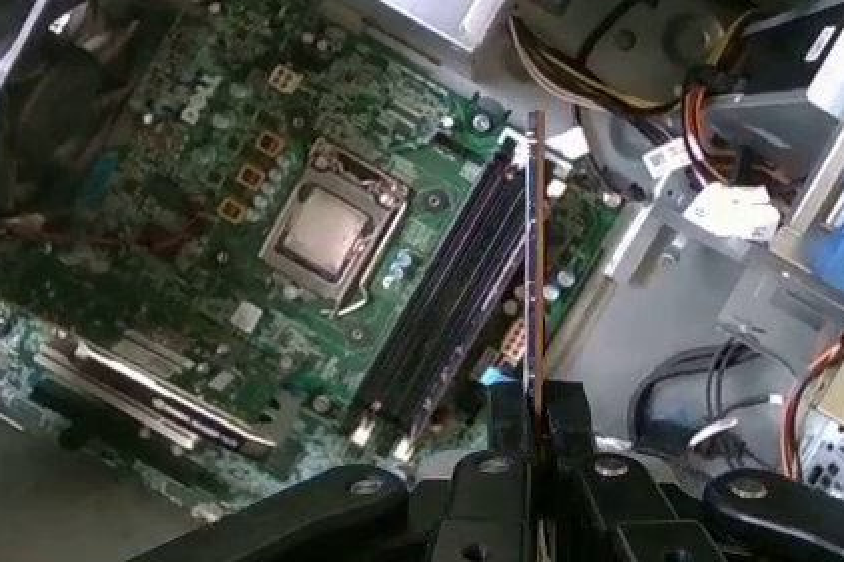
<question>Is the square silver processor at (343, 205) small enough across to fit a 10 centimetres opening?</question>
<answer>yes</answer>
<question>What is the direct line distance between the square silver processor at (343, 205) and the motherboard at (267, 296)?</question>
<answer>around 5.9 centimetres</answer>
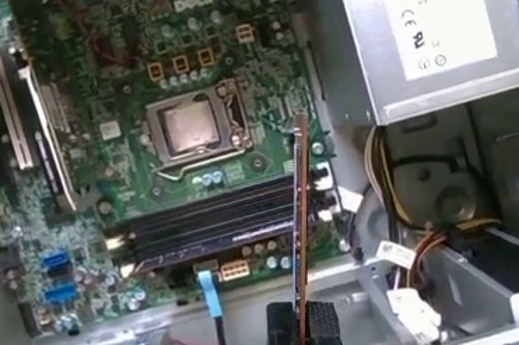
<question>What is the direct line distance between the square silver processor at (200, 126) and the motherboard at (129, 109)?</question>
<answer>around 5.3 centimetres</answer>
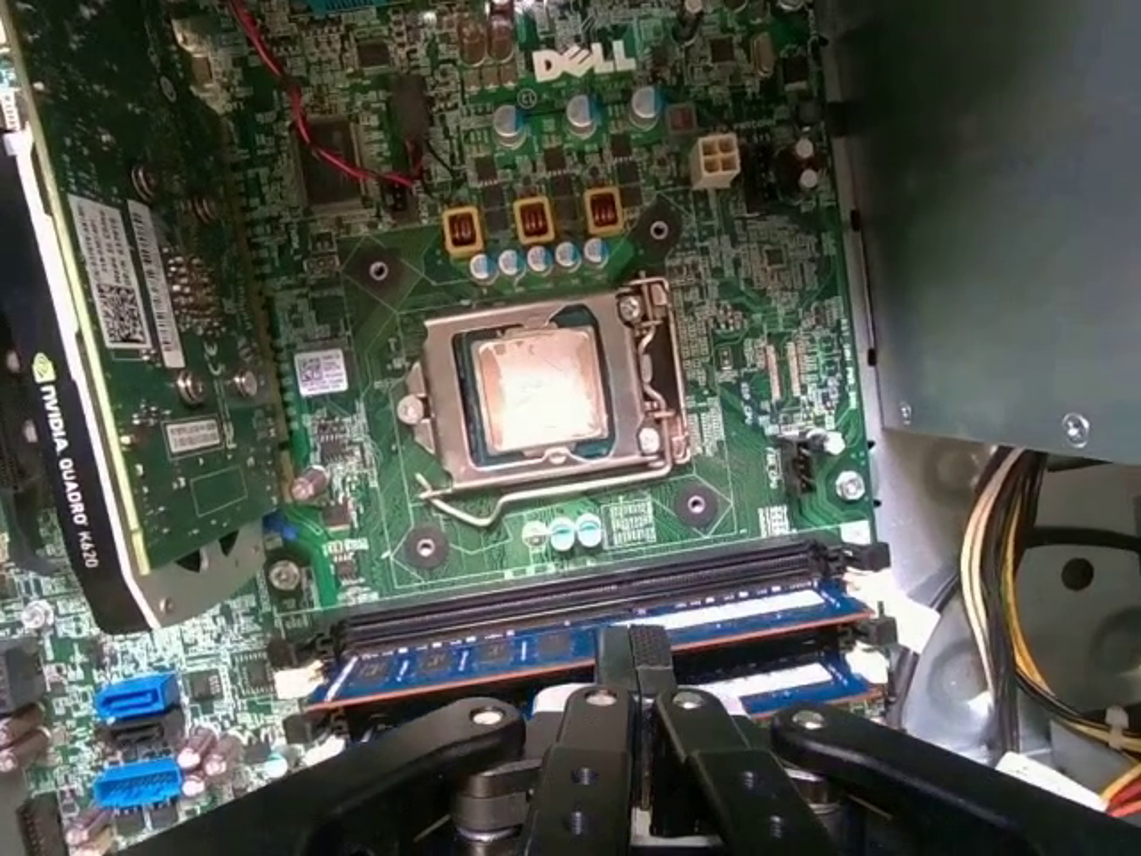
<question>What is the direct line distance between the processor socket at (557, 396) and the motherboard at (460, 293)?</question>
<answer>around 3.7 centimetres</answer>
